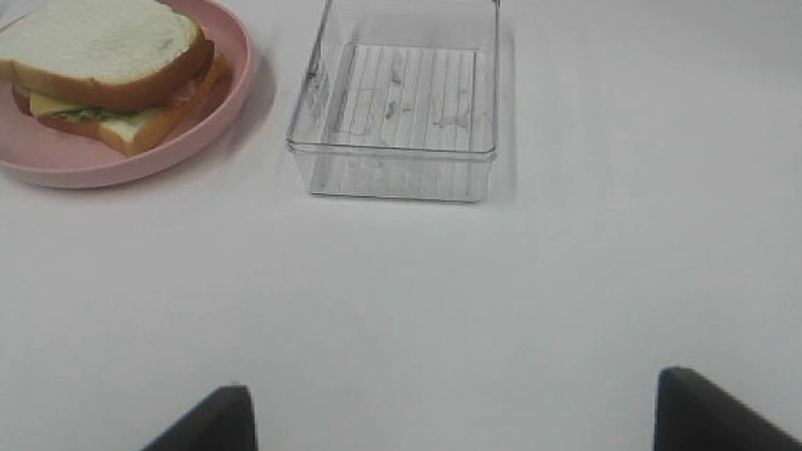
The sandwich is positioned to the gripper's left.
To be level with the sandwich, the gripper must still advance 39 cm.
